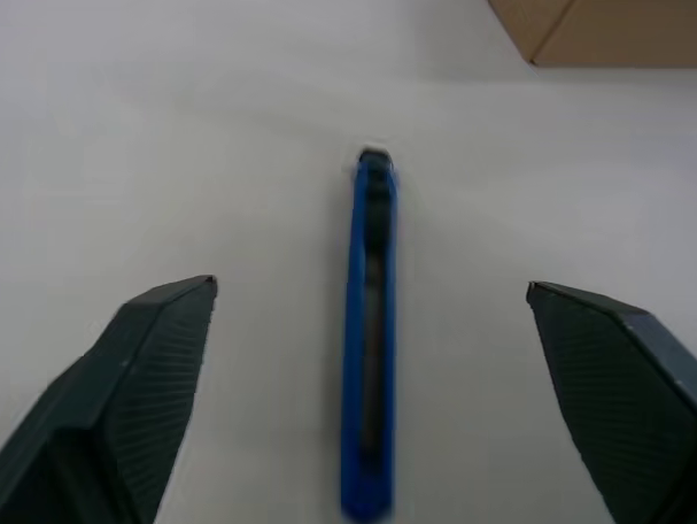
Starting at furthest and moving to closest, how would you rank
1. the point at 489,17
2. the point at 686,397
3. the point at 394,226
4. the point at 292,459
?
the point at 489,17
the point at 394,226
the point at 292,459
the point at 686,397

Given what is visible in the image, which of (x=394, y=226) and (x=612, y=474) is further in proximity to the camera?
(x=394, y=226)

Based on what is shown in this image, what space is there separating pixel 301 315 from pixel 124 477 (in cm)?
7.7

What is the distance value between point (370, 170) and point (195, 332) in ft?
0.305

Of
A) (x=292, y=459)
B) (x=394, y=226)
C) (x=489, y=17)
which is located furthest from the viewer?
(x=489, y=17)

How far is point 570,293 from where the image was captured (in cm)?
8.9

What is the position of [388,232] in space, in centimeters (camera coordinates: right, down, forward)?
(1.3, -0.9, 14.8)

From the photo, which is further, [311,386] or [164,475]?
[311,386]

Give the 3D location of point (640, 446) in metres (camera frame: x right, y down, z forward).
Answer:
(0.041, 0.026, 0.064)

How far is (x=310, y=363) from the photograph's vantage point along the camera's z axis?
0.127 metres

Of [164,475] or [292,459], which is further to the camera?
[292,459]

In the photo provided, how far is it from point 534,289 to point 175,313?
0.075m

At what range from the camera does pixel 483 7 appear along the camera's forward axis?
10.08 inches

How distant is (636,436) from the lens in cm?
6.5

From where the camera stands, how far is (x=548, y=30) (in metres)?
0.221

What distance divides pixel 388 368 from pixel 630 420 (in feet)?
0.218

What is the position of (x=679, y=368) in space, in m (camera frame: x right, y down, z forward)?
(0.046, 0.015, 0.063)

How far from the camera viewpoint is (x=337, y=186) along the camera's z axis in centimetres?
16.3

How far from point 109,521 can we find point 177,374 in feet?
0.077

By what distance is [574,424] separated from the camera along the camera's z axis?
82mm

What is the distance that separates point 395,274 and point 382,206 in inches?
0.93

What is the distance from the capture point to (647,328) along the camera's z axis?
0.233 ft

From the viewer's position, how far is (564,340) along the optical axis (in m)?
0.088
